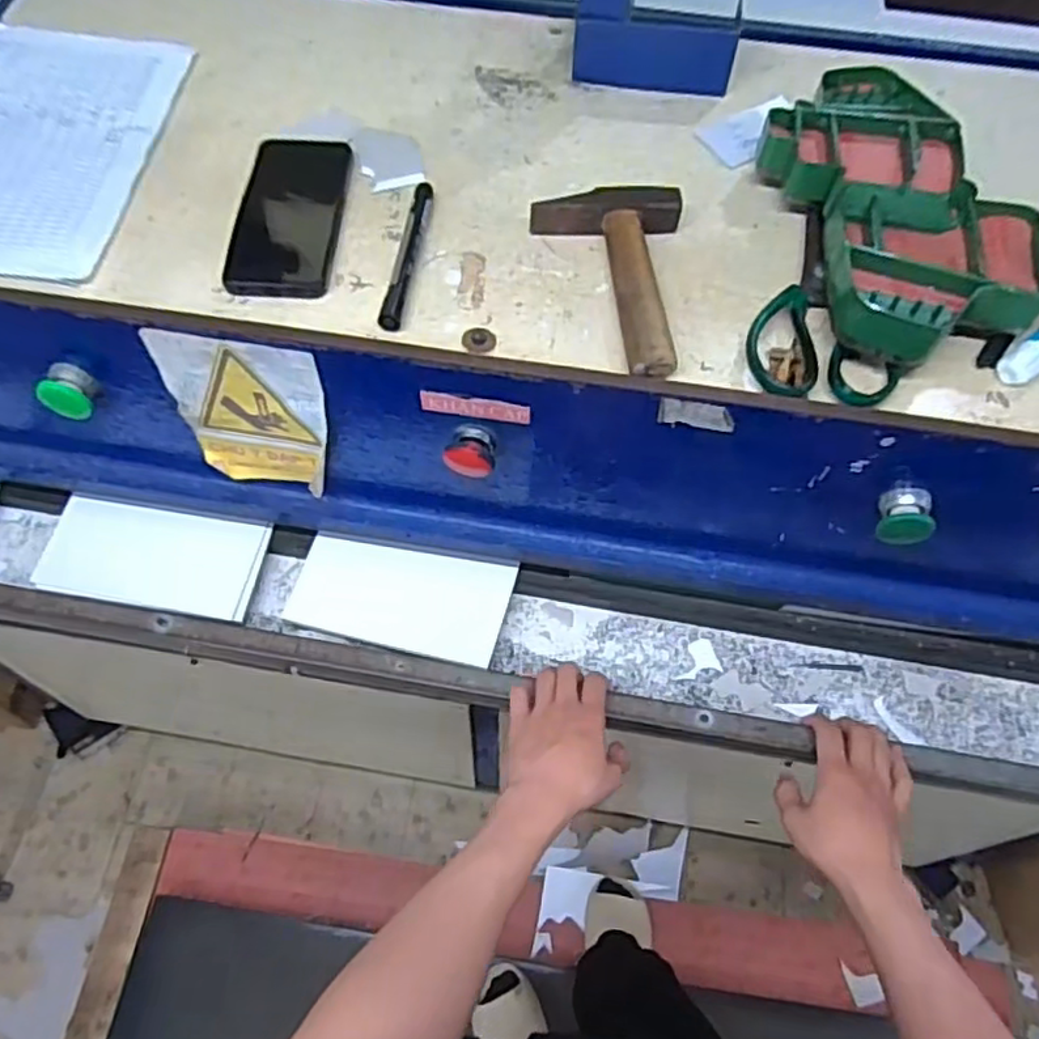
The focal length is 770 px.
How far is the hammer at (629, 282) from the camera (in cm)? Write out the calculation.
Opposite edges: (631, 186), (632, 376)
True size across the view ≈ 13.6 cm
Size in the image = √((632 - 631)² + (376 - 186)²) = 190 px
Depth = focal length × true size / size in the image = 770 × 13.6 / 190 = 55.1 cm
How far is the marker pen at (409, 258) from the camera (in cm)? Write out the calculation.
Opposite edges: (425, 182), (387, 332)
True size across the view ≈ 11.5 cm
Size in the image = √((425 - 387)² + (332 - 182)²) = 155 px
Depth = focal length × true size / size in the image = 770 × 11.5 / 155 = 57.1 cm
